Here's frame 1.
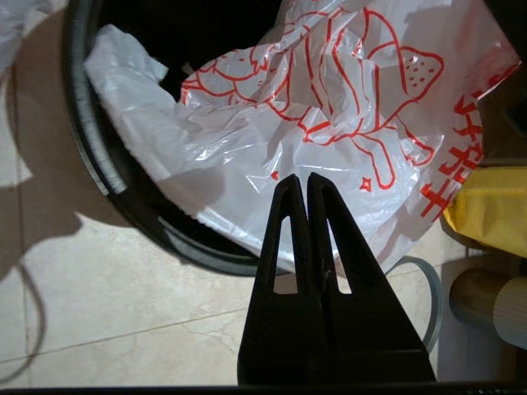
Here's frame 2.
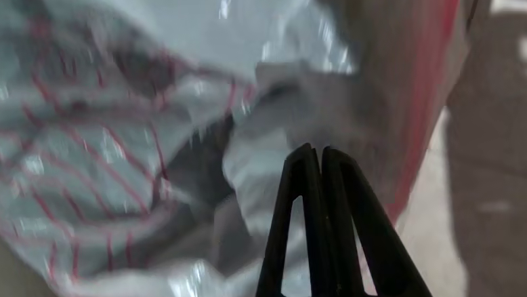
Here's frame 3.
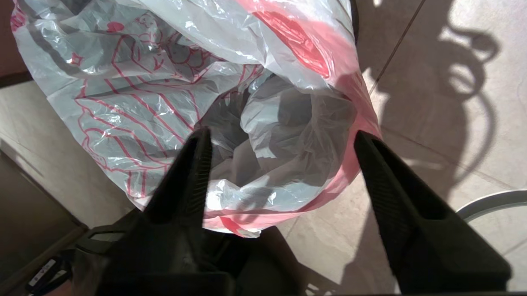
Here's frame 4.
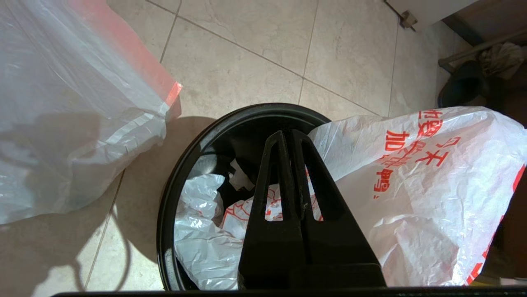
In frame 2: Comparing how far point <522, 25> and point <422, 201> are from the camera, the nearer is point <522, 25>.
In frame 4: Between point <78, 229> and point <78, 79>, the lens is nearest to point <78, 79>.
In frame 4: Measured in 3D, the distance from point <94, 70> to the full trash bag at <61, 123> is 66 millimeters.
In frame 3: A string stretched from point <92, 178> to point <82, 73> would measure 779 millimeters.
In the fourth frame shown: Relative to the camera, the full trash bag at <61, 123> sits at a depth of 246 millimeters.
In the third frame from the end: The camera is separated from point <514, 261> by 445 millimeters.
